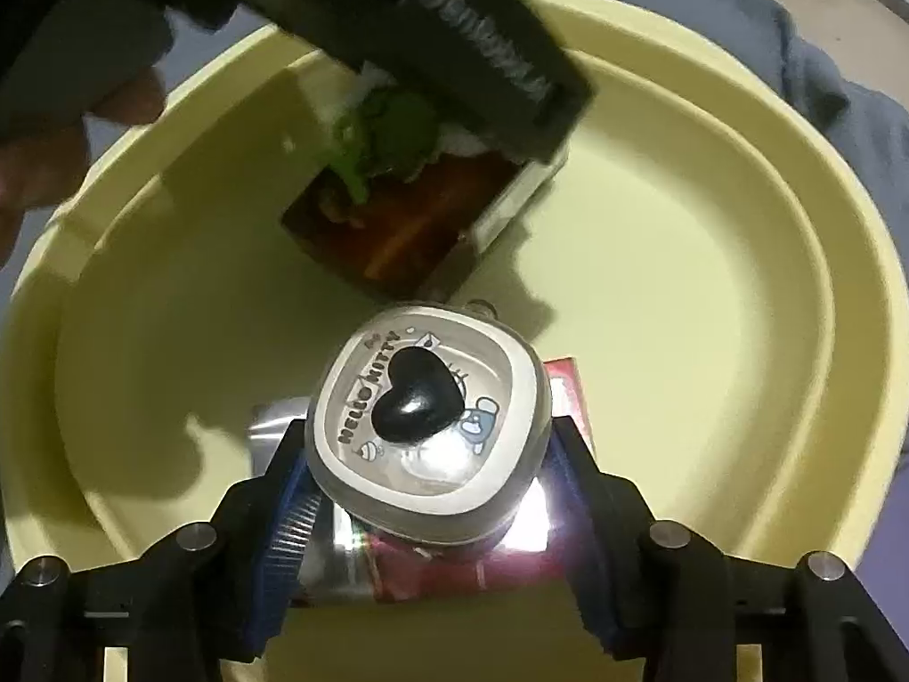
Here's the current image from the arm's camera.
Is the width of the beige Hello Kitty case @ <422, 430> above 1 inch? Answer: yes
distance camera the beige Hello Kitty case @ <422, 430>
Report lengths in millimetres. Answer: 91 millimetres
